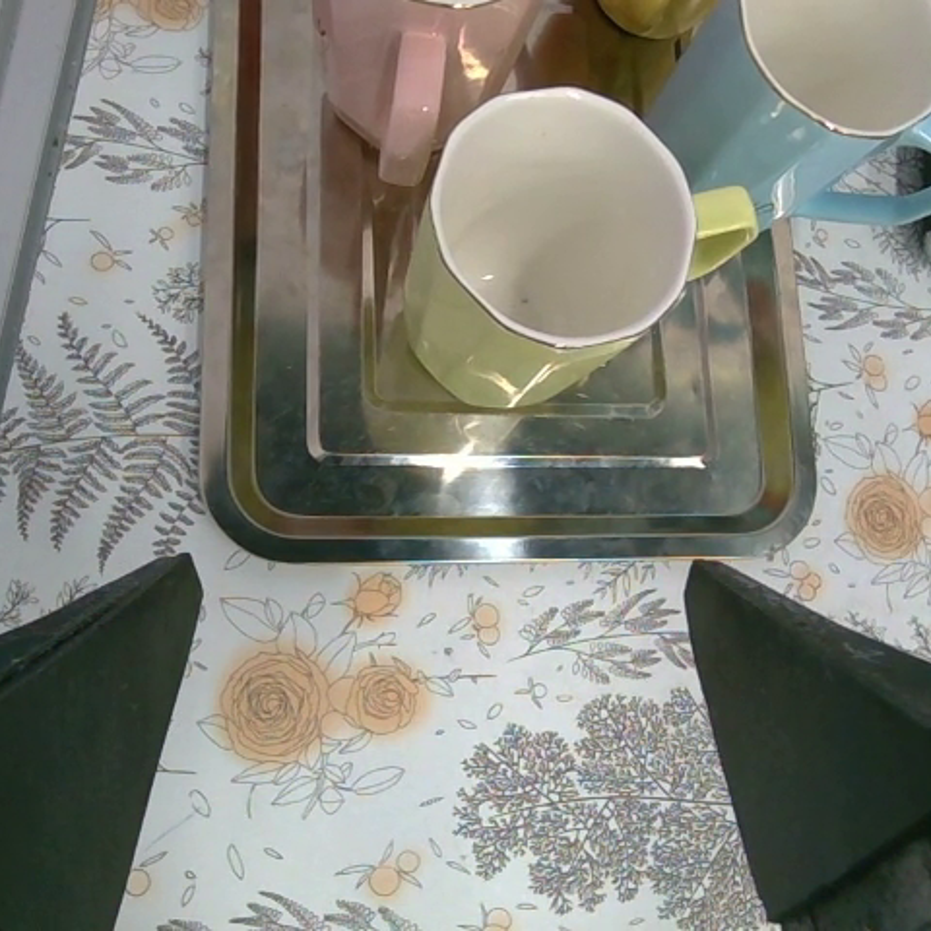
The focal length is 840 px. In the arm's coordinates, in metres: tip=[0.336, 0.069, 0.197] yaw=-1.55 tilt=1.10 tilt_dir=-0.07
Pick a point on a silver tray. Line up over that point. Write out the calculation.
Silver tray: at (357, 466)
Spot straight below the gripper: (359, 624)
Gap right in the image ≈ -0.002 m
Gap up in the image ≈ 0.062 m
Image right, in the arm's axes = (cos(yaw), sin(yaw)) = (cos(-1.55), sin(-1.55)) = (0.021, -1.000)
Image up, in the arm's axes = (-sin(yaw), cos(yaw)) = (1.000, 0.021)
Move = gap right × image right + gap up × image up = -0.002 × (0.021, -1.000) + 0.062 × (1.000, 0.021) = (0.062, 0.003) m
Goal = tip + move = (0.336, 0.069) + (0.062, 0.003) = (0.398, 0.072) m
Distance to move = √(0.062² + 0.003²) = 0.062 m
Lined up to begin with (within 0.02 m)? 0.062 ≥ 0.02, so no
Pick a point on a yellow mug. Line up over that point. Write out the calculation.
Yellow mug: at (569, 233)
Spot straight below the gripper: (359, 624)
Gap right in the image ≈ 0.071 m
Gap up in the image ≈ 0.143 m
Image right, in the arm's axes = (cos(yaw), sin(yaw)) = (cos(-1.55), sin(-1.55)) = (0.021, -1.000)
Image up, in the arm's axes = (-sin(yaw), cos(yaw)) = (1.000, 0.021)
Move = gap right × image right + gap up × image up = 0.071 × (0.021, -1.000) + 0.143 × (1.000, 0.021) = (0.144, -0.068) m
Goal = tip + move = (0.336, 0.069) + (0.144, -0.068) = (0.480, 0.001) m
Distance to move = √(0.144² + (-0.068)²) = 0.159 m
Lined up to begin with (within 0.02 m)? 0.159 ≥ 0.02, so no
